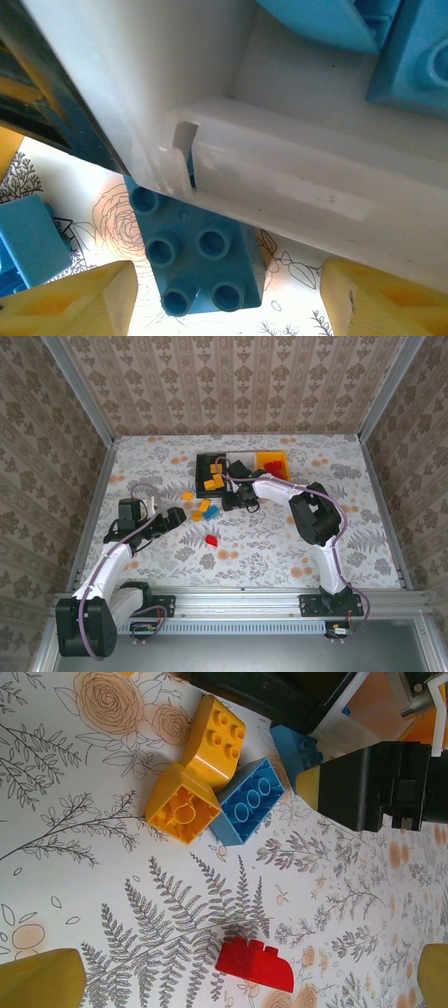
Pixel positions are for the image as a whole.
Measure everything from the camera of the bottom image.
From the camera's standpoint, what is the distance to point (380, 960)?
39.3 centimetres

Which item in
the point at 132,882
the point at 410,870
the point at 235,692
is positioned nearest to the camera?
the point at 132,882

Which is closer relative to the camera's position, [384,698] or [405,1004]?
[384,698]

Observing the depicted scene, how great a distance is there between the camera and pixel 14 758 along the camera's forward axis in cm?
15.9

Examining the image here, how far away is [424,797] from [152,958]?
0.21 metres

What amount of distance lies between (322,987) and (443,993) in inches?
9.89

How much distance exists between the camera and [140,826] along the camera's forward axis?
19.9cm

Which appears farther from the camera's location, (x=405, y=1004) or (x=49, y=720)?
(x=405, y=1004)

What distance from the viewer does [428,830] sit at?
559 millimetres

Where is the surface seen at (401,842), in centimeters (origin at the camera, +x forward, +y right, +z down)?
(47.0, 25.7, 0.4)

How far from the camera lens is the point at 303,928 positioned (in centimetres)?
29.7

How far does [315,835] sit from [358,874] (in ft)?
0.31

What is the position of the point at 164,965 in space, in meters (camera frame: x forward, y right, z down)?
(0.202, -0.035, 0.074)

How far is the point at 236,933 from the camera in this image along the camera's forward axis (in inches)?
9.54

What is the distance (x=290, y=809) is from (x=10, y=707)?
0.694 ft

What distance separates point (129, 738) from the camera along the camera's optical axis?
19.8 cm

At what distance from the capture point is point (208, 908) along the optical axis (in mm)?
227
